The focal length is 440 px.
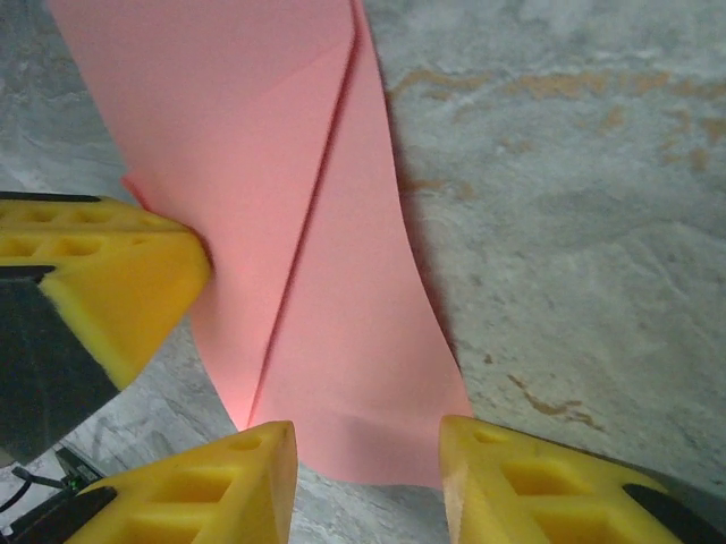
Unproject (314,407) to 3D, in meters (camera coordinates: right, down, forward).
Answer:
(-0.014, 0.038, 0.123)

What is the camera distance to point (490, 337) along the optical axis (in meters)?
0.078

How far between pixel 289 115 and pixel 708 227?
7.1cm

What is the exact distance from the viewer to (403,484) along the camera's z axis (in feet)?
0.365

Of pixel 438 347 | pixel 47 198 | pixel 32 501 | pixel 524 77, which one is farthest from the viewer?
pixel 32 501

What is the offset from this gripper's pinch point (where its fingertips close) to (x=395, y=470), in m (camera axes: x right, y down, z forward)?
(0.007, 0.014, 0.018)

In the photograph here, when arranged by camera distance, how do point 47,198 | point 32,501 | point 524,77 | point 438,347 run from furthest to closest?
point 32,501
point 47,198
point 438,347
point 524,77

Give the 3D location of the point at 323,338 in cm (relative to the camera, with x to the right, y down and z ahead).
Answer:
(-1.0, 1.6, 10.8)

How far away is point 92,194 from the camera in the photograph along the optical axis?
166mm

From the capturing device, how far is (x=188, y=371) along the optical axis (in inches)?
6.78

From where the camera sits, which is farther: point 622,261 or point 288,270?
point 288,270

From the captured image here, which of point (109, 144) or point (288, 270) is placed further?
point (109, 144)

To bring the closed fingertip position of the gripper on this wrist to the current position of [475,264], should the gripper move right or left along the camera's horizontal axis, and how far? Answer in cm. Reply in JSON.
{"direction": "right", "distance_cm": 1.8}

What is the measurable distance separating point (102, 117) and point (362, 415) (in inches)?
4.76

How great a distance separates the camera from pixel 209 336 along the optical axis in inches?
5.77

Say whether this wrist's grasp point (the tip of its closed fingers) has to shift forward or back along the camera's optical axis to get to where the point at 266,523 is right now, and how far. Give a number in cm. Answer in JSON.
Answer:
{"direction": "back", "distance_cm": 2.4}

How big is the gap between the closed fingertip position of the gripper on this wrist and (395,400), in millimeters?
11

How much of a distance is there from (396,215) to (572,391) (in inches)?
1.65

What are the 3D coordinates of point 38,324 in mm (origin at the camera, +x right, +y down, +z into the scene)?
(-71, 11, 95)

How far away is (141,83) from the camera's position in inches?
4.61

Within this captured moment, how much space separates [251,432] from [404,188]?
5.4cm

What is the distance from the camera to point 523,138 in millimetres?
62

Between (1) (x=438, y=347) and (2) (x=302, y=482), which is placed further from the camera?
(2) (x=302, y=482)

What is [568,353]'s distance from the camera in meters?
0.070

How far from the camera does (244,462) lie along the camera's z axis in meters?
0.072

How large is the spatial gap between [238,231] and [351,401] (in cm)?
5.2
